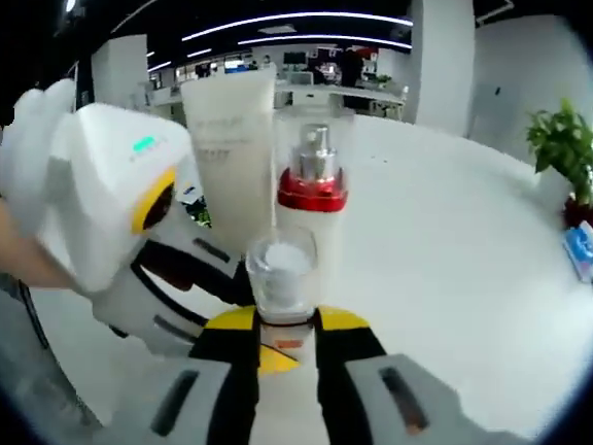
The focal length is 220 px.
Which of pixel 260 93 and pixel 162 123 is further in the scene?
pixel 260 93

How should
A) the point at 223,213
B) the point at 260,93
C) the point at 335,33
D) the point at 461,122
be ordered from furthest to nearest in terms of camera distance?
the point at 335,33
the point at 461,122
the point at 223,213
the point at 260,93

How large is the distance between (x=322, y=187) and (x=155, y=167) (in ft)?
0.249

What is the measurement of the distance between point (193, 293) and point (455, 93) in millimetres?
2847

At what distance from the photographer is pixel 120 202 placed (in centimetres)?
4.6

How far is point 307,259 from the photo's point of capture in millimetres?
86

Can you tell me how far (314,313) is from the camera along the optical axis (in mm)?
106

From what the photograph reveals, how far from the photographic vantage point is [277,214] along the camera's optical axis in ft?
0.395

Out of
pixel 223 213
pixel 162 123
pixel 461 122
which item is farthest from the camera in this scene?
pixel 461 122

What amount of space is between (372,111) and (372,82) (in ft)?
2.121

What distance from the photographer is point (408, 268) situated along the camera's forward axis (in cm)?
21.8

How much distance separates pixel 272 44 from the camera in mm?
4063

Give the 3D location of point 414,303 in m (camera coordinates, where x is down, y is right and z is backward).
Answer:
(0.082, 0.118, -0.183)

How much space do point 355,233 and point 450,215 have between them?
0.597 feet

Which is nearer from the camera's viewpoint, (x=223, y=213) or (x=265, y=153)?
(x=265, y=153)

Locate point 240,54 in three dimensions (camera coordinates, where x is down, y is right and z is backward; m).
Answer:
(-4.213, -1.377, -4.075)

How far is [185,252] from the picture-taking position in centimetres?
11.6

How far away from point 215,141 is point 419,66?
8.817 feet

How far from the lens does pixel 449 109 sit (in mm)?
1791

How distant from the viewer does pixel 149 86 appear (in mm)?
2560

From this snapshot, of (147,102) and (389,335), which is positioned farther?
(147,102)

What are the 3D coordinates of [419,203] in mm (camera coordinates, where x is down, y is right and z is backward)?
(-29, 204, -317)

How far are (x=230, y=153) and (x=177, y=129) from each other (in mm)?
44
